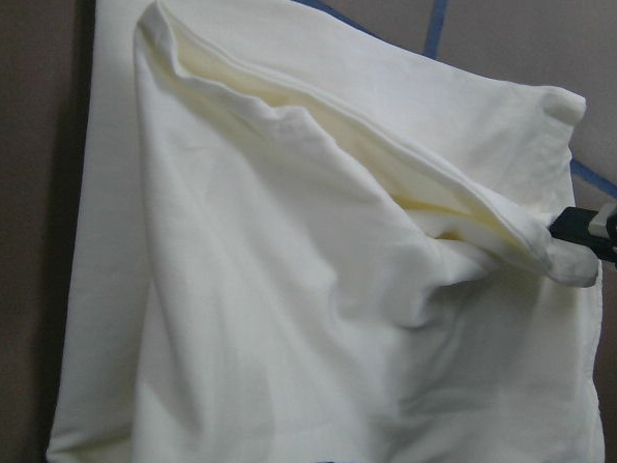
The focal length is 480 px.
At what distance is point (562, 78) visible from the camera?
35.1cm

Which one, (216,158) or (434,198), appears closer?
(216,158)

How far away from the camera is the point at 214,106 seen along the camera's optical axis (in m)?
0.20

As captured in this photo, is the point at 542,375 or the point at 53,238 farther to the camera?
the point at 542,375

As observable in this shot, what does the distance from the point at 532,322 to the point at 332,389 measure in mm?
136

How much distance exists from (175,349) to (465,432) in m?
0.18

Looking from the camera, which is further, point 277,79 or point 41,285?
point 277,79

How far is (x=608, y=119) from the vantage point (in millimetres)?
384

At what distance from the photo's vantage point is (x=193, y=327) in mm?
183

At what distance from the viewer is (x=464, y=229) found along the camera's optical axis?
9.82 inches

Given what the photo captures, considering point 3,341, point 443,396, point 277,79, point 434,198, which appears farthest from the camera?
point 443,396

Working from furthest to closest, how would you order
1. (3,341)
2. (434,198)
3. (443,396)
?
(443,396), (434,198), (3,341)

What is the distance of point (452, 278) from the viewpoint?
24.2cm

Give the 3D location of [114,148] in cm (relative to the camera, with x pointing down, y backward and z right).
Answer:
(-3.3, -19.0, -7.7)

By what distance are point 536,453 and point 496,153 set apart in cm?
17.9

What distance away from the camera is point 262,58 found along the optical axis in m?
0.22

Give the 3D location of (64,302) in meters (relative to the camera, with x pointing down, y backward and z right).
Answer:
(0.028, -0.184, -0.094)

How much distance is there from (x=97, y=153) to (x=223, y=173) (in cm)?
5.0

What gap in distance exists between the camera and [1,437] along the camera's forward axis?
17.5 cm

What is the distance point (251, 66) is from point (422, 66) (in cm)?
11.2

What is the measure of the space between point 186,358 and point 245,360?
29mm

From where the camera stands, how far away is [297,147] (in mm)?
210

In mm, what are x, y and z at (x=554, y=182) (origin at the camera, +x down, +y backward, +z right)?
(-33, -328, 166)
